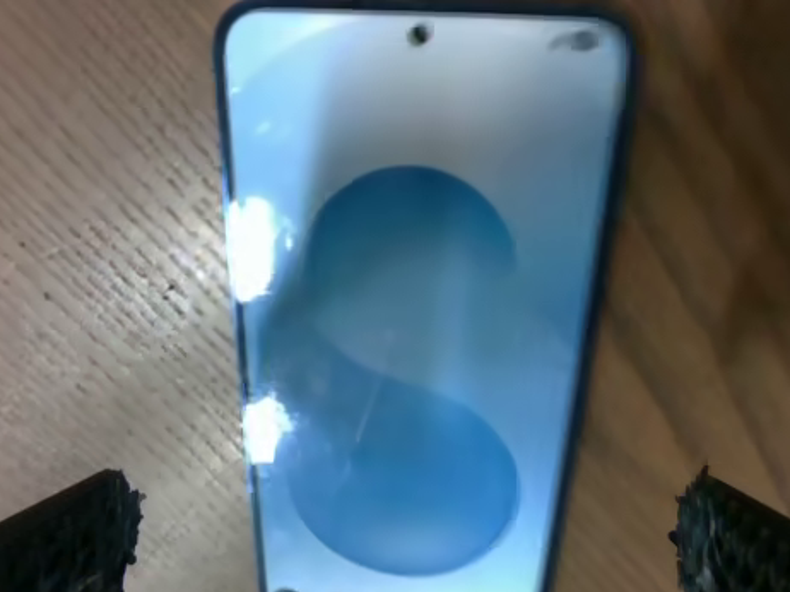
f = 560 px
### Verify: TCP axis passes within 3 centimetres of the phone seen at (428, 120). Answer yes or no.
no

### How far forward along the gripper's axis does the phone sit relative to the gripper's fingertips?
about 3.5 centimetres

